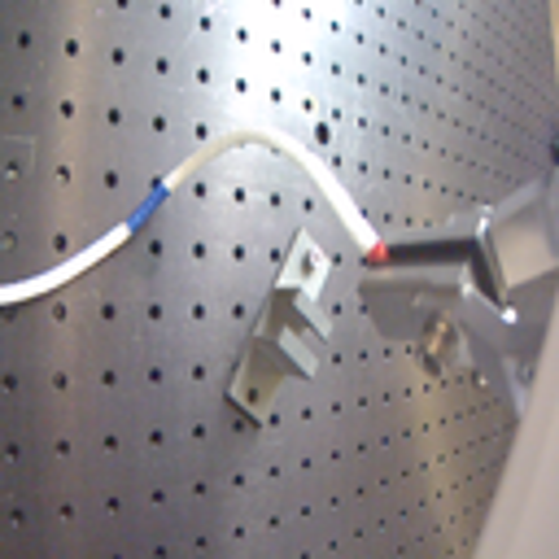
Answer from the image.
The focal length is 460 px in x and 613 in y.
Give an estimate of the distance between the surface at (x=141, y=259) and the bracket at pixel (x=286, y=334). Reply in plain English. They're about 0.079m apart.
I'd like to know how much farther the surface at (x=495, y=89) is than the surface at (x=141, y=259) from where the camera is. Reply in plain English. Roughly 0.211m farther from the camera.
How much distance separates the camera from the bracket at pixel (x=286, y=334)? Reply in plain English. I'd say 0.237m.
How far off is the surface at (x=299, y=80) from the surface at (x=495, y=89)? Reply in plain English. It's about 0.267m.
